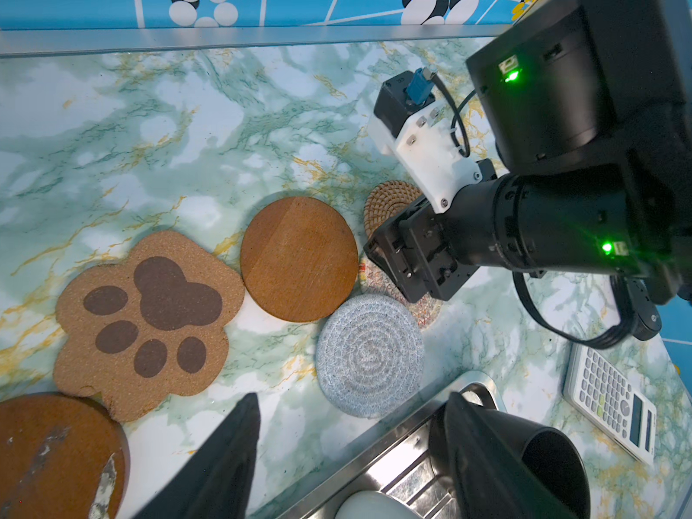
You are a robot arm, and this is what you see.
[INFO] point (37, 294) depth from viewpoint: 20.4 cm.
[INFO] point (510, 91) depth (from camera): 12.1 cm.
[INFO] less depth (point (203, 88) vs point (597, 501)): Point (203, 88).
